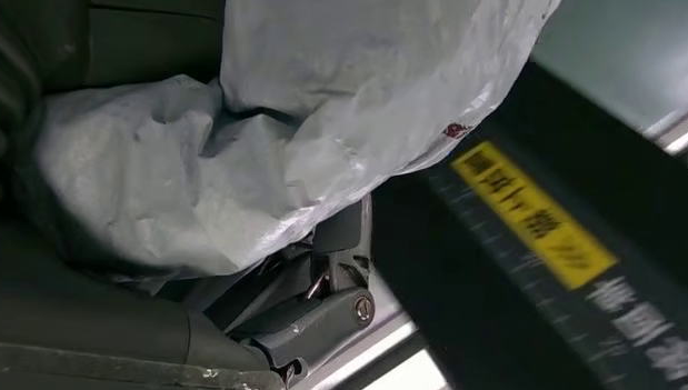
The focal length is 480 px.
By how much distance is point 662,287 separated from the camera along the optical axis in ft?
0.615

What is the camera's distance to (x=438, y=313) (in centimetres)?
21.3

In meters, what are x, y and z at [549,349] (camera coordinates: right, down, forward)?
(0.082, 0.062, 0.189)

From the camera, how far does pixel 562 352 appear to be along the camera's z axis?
0.613 ft

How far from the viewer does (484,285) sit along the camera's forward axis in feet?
0.699

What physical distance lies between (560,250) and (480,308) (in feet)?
0.141

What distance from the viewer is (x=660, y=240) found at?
197 millimetres

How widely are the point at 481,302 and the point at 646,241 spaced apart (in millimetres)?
71

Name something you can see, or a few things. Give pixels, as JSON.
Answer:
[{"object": "crumpled parcel", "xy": [305, 101]}]

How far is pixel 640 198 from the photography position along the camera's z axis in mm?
210

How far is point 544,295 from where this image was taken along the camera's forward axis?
0.661ft

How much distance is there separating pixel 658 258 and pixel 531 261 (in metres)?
0.048

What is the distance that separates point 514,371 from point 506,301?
30 millimetres

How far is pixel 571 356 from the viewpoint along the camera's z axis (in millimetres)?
185

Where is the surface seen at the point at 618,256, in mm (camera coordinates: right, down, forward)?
(114, 26, 200)
